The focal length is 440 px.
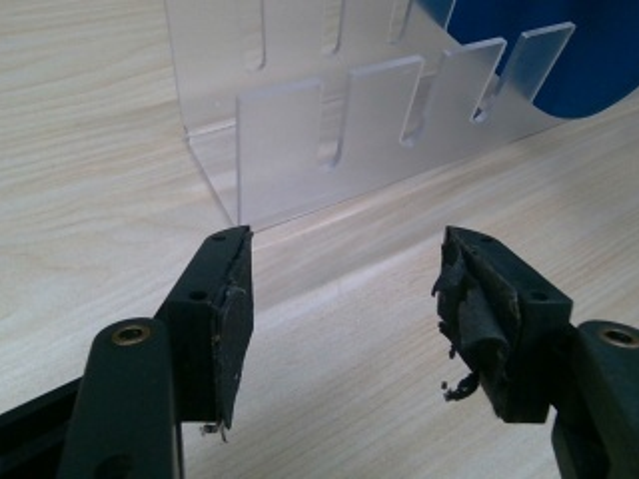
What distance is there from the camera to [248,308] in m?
0.097

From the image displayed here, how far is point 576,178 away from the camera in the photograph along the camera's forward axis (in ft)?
0.732

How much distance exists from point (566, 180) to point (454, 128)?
7.7cm

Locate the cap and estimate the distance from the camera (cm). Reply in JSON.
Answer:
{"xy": [588, 50], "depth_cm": 17.1}

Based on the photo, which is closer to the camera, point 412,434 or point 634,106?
point 412,434

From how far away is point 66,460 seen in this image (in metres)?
0.047

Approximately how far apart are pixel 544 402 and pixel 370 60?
191 millimetres

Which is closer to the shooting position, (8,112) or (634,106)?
(8,112)

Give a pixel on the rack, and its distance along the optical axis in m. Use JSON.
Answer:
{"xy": [358, 120], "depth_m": 0.151}

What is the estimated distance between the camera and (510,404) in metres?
0.077

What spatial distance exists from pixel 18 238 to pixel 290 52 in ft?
0.444

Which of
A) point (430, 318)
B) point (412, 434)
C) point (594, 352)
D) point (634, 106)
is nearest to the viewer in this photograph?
point (594, 352)

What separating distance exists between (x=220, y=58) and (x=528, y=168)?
0.159 meters

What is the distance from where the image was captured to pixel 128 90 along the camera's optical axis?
217 mm

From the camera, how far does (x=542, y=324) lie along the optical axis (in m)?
0.073

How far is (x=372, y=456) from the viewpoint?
13.5cm

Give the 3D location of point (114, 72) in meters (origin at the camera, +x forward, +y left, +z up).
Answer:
(0.224, 0.107, 0.087)

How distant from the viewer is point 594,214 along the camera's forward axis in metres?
0.210

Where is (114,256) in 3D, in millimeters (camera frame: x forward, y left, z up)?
(163, 78, -6)
